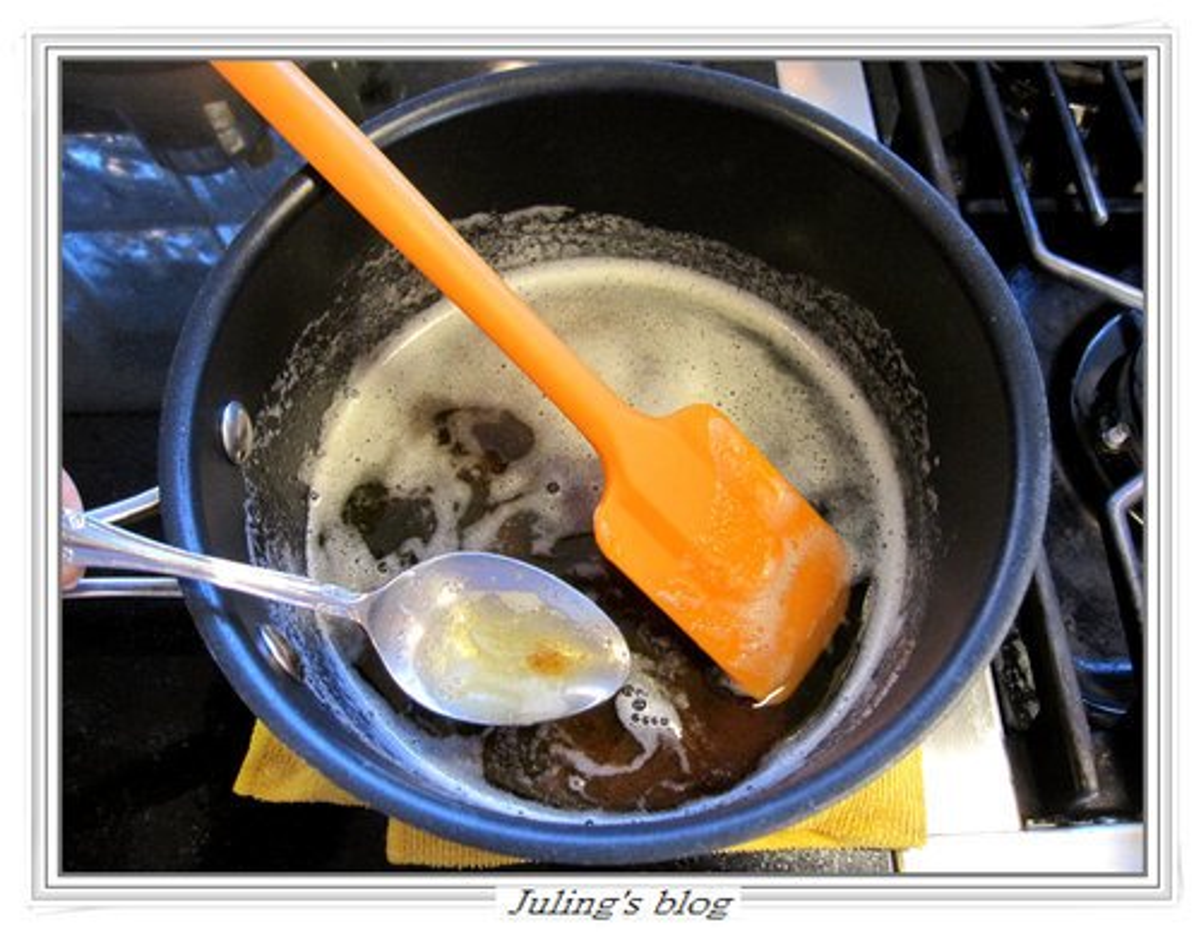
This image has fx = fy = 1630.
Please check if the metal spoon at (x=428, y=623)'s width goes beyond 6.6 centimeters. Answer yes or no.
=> no
